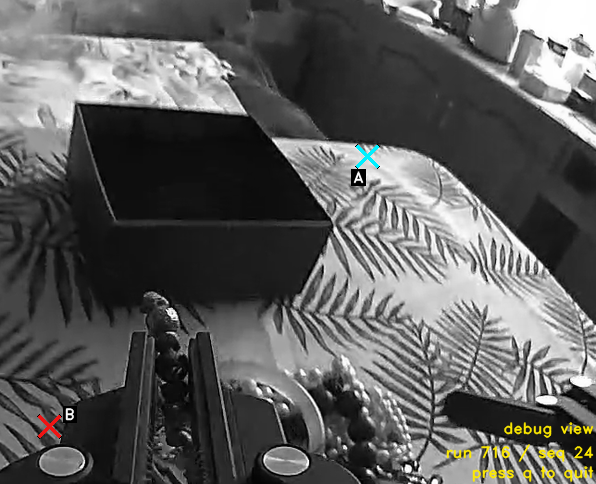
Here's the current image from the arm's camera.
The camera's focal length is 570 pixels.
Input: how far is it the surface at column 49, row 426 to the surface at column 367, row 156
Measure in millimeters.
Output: 412 millimeters
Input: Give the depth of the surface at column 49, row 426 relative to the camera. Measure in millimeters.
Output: 217 millimeters
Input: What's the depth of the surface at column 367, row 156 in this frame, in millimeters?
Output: 554 millimeters
